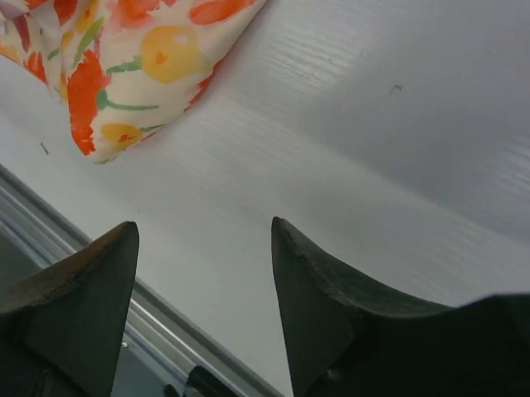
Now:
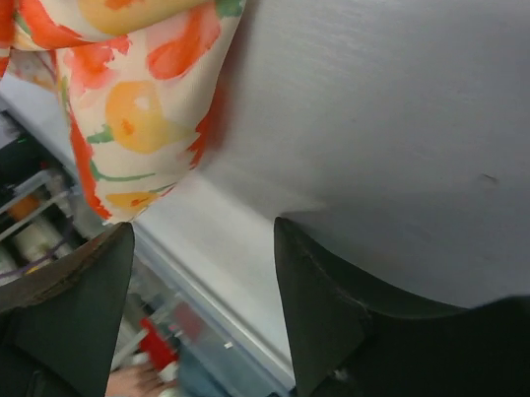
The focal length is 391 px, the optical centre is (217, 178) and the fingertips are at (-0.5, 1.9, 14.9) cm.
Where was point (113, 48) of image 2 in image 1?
[161, 1]
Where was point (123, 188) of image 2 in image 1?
[124, 118]
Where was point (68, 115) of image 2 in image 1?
[84, 54]
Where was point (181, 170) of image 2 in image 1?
[179, 109]
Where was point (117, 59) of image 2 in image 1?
[161, 9]
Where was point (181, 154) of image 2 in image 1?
[192, 88]
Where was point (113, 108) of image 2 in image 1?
[150, 43]
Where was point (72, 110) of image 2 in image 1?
[98, 46]
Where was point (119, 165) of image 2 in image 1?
[133, 94]
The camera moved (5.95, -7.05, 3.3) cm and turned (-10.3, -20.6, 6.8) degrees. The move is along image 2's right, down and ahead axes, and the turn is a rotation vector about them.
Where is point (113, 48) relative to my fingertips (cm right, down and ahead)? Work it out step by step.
Match in image 1: (161, 1)
Lens distortion: small
Corrected for the turn = (161, 1) rotated by (10.3, 20.6, -6.8) degrees = (277, -93)
Disparity in x = 277 - 113 = 164 px
Pixels from centre = 277 - 217 = 60 px
Depth = (focal length * move right - pixels from centre * move ahead) / disparity = (391 * 5.95 - 60 * 3.3) / 164 = (2326.45 - 198) / 164 = 2128.45 / 164 = 13.0 cm
Right of the camera = (x - centre x) * depth / focal length = (113 - 217) * 13.0 / 391 = -3.5 cm
Down from the camera = (y - centre y) * depth / focal length = (48 - 178) * 13.0 / 391 = -4.3 cm
From the fingertips = (right, down, depth) - fingertips = (-3.5, -4.3, 13.0) - (-0.5, 1.9, 14.9) = (-3.0, -6.2, -1.9) cm
If I closed now, would that point be between the fingertips? no
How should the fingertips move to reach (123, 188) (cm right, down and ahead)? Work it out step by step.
Match in image 1: (124, 118)
Lens distortion: small
Corrected for the turn = (124, 118) rotated by (10.3, 20.6, -6.8) degrees = (255, 48)
Disparity in y = 48 - 188 = -140 px
Pixels from centre = 48 - 178 = -130 px
Depth = (focal length * move down - pixels from centre * move ahead) / disparity = (391 * (-7.05) - (-130) * 3.3) / (-140) = (-2756.55 - (-429)) / (-140) = -2327.55 / (-140) = 16.6 cm
Right of the camera = (x - centre x) * depth / focal length = (123 - 217) * 16.6 / 391 = -4.0 cm
Down from the camera = (y - centre y) * depth / focal length = (188 - 178) * 16.6 / 391 = 0.4 cm
From the fingertips = (right, down, depth) - fingertips = (-4.0, 0.4, 16.6) - (-0.5, 1.9, 14.9) = (-3.5, -1.5, 1.7) cm
If I closed now, would that point be between the fingertips? no
